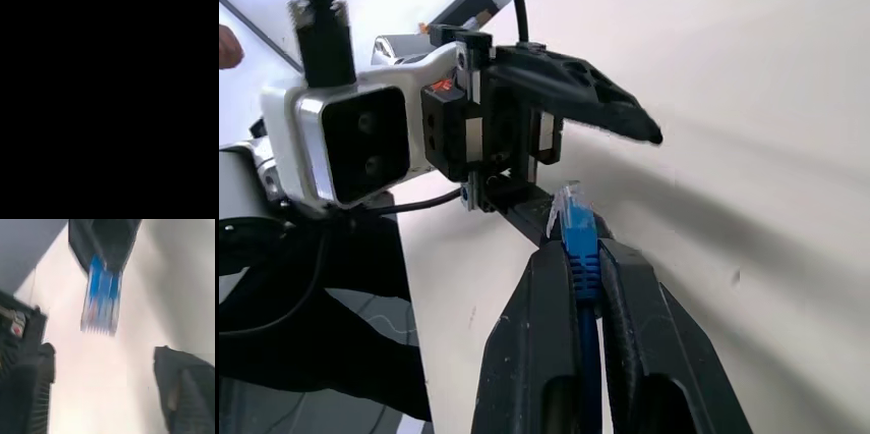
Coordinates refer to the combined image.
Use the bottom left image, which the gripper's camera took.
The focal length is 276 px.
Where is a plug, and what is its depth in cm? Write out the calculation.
Pixel: (101, 304)
Opposite edges: (85, 293), (120, 298)
Size in pixels = √((120 - 85)² + (298 - 293)²) = 35 px
Physical size ≈ 1.1 cm
Depth = focal length · physical size / size in pixels = 276 · 1.1 / 35 = 8.7 cm
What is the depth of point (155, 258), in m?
0.24
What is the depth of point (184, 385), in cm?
7.4
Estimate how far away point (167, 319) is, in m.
0.20
